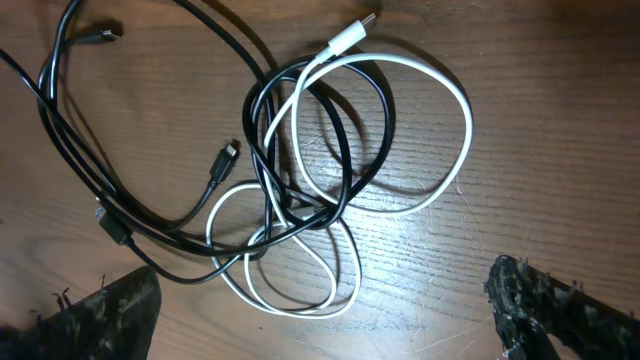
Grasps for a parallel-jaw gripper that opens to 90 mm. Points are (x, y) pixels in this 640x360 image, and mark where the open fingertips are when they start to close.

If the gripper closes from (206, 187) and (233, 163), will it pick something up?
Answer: No

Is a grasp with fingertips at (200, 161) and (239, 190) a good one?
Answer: Yes

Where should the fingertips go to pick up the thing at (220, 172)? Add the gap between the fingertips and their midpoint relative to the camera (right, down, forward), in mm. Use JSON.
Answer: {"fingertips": [[187, 158], [248, 201]], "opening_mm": 50, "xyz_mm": [-66, 1, 215]}

